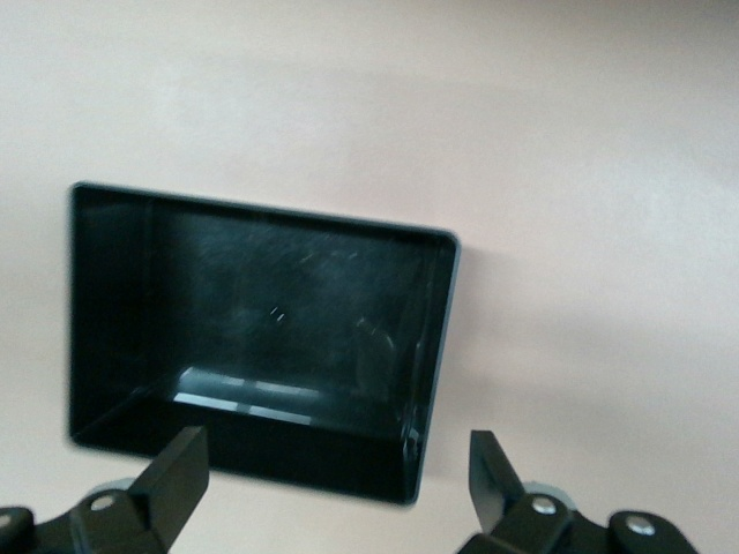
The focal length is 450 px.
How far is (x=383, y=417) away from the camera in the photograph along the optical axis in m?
0.477

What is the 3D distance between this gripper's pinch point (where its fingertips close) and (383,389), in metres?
0.315

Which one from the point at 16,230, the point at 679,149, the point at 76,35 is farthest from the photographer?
the point at 16,230

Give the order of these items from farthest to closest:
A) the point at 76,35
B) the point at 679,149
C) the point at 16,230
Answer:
the point at 16,230 > the point at 76,35 > the point at 679,149

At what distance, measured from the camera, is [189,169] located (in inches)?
17.94

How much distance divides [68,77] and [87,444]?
1.194ft

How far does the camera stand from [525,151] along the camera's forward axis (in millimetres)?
425

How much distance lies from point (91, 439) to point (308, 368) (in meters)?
0.211

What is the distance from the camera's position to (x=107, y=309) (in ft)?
1.423

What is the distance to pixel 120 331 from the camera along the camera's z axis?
45.1 cm

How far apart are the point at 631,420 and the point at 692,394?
0.065m

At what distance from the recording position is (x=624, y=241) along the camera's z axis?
430 mm

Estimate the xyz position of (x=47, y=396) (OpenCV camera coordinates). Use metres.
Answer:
(-0.375, 0.136, 0.511)

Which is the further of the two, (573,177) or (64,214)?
(64,214)

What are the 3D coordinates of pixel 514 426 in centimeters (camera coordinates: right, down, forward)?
(14.9, 15.5, 46.7)

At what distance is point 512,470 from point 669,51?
17.48 inches

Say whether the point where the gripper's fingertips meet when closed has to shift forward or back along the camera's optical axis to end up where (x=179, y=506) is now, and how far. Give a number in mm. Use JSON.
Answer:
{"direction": "back", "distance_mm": 35}

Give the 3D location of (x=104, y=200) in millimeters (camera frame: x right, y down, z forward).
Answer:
(-250, -73, 414)

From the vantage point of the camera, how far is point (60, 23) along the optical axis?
44.5 cm

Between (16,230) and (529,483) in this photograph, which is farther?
(16,230)

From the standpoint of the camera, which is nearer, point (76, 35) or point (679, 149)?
point (679, 149)

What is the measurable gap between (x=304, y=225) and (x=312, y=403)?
191 mm

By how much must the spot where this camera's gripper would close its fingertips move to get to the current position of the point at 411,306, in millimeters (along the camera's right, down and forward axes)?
(51, -32, 293)

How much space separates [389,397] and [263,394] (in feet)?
0.450

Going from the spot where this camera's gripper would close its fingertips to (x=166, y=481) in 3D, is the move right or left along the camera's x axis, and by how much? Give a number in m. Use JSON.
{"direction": "left", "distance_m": 0.045}

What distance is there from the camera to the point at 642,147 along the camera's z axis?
415mm

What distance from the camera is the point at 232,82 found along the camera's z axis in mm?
439
